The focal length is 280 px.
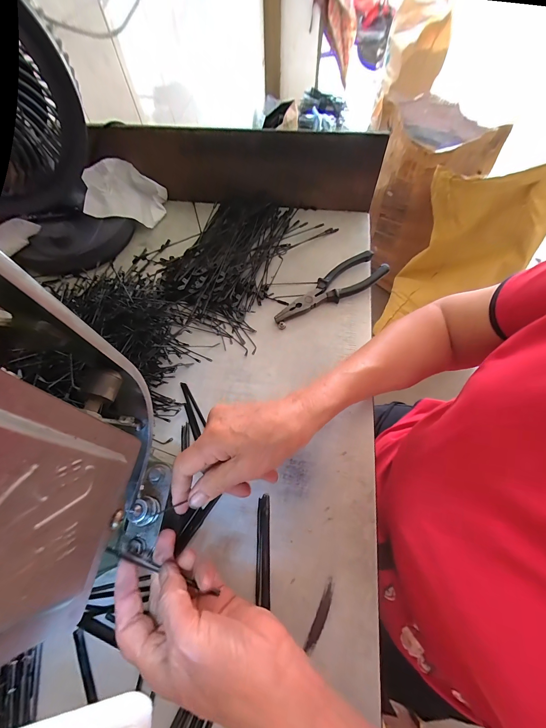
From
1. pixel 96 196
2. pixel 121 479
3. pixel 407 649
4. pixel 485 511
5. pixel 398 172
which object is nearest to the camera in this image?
pixel 121 479

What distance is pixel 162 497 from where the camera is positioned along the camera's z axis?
266 mm

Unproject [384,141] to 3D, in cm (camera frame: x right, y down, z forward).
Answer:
(17.2, -34.2, 43.5)

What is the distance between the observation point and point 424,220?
1085 millimetres

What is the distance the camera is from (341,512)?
287 mm

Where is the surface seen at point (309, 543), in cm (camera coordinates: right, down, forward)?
(3.5, 17.4, 27.6)

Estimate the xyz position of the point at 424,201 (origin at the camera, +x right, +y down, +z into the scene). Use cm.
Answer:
(53.5, -57.5, 100.2)

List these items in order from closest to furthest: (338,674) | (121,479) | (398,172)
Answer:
(121,479) < (338,674) < (398,172)

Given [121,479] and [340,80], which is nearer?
[121,479]

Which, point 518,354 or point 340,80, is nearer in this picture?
point 518,354

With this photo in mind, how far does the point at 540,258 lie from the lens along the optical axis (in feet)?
4.284

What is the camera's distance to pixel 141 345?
33.9 centimetres

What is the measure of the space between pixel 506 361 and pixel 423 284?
36.96 inches

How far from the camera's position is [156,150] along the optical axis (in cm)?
46.5

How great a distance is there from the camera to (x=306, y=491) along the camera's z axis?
0.975ft

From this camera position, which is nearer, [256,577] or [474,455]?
[474,455]

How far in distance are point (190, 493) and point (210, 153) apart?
0.495 metres

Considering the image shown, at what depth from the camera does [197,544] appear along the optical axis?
10.69 inches

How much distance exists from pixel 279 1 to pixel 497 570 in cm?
243.0

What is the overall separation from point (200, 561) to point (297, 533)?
9.9 centimetres

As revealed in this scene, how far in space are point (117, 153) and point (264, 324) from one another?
0.391 m

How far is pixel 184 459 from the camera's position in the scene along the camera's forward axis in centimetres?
22.9

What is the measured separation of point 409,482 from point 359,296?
0.819ft
